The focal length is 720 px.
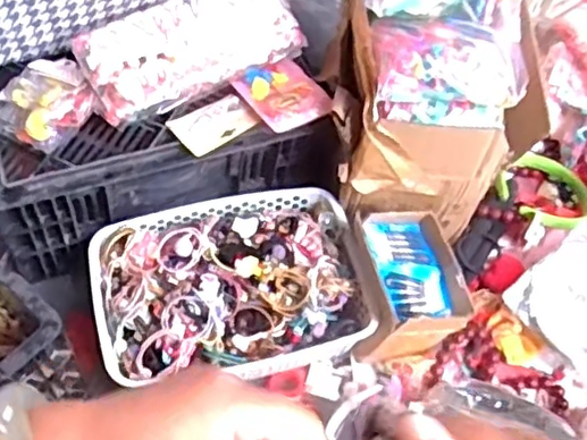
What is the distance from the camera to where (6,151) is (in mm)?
748

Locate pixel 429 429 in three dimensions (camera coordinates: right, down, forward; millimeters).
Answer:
(50, 77, 277)

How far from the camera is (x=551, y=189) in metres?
1.010

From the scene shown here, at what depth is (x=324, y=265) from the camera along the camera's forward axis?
0.814 m

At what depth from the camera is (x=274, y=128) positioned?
30.17 inches

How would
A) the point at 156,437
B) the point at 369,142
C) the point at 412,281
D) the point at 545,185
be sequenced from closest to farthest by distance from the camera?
1. the point at 156,437
2. the point at 369,142
3. the point at 412,281
4. the point at 545,185

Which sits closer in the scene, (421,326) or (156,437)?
(156,437)

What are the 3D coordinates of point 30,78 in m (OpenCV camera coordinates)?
(-0.283, -0.153, 0.746)

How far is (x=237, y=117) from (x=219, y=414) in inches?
21.41

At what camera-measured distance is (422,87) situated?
711 millimetres

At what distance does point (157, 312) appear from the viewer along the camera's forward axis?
29.44 inches

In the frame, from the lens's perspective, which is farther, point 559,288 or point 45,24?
point 559,288

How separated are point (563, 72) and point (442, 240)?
1.221 ft

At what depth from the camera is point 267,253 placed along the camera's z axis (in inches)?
31.70

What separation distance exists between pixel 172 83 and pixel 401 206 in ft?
0.970

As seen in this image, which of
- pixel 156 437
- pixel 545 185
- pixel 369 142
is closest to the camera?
pixel 156 437

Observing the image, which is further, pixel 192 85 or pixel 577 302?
pixel 577 302

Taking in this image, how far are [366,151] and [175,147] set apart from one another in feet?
0.650

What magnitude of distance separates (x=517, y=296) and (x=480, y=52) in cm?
29.5

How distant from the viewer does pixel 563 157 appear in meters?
1.020

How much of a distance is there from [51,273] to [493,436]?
687mm

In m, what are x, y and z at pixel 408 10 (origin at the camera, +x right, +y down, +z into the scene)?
(0.111, -0.206, 0.723)

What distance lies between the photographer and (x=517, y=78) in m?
0.736
